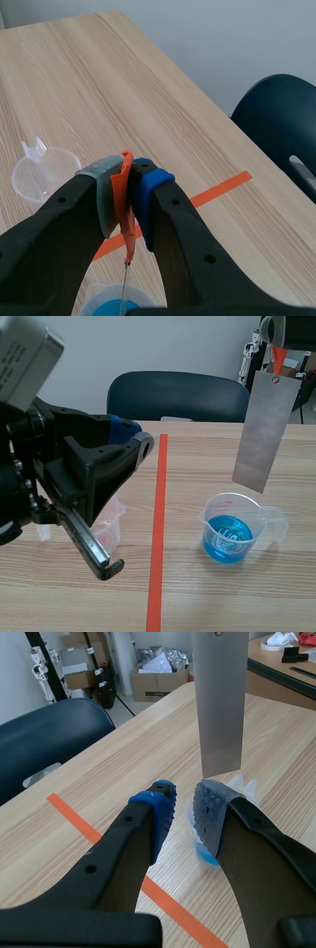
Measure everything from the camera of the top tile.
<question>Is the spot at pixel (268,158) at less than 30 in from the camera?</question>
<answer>yes</answer>
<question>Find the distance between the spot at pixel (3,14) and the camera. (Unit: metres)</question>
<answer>1.394</answer>
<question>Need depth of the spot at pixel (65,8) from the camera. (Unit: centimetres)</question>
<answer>119.7</answer>
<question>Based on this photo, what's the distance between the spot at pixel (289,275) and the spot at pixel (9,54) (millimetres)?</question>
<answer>750</answer>
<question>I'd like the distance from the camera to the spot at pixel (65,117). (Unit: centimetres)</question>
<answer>57.9</answer>
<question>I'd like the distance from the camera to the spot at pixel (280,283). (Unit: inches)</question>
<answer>16.5</answer>
